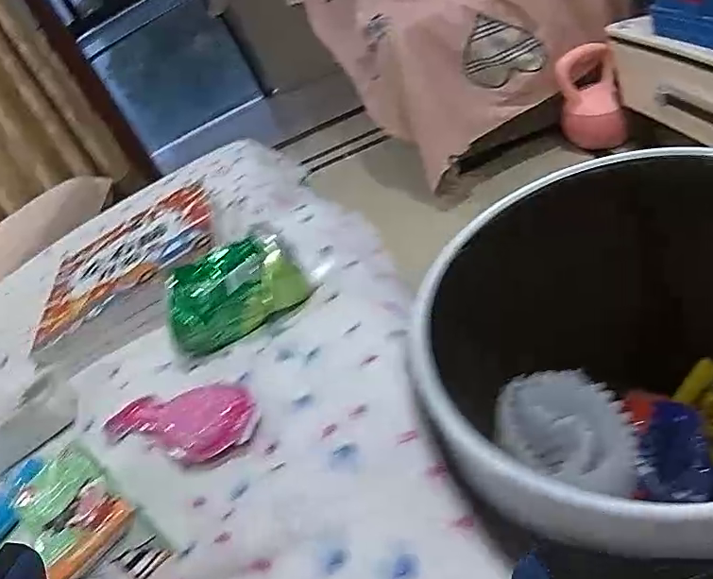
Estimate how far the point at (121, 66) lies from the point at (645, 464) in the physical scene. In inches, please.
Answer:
151.2in
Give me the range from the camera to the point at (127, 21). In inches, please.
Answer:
128.2in
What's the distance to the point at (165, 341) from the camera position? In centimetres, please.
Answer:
36.1cm
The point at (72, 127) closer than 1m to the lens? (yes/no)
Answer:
No
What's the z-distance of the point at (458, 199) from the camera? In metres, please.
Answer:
1.442m
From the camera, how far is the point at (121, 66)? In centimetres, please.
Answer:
336.2cm
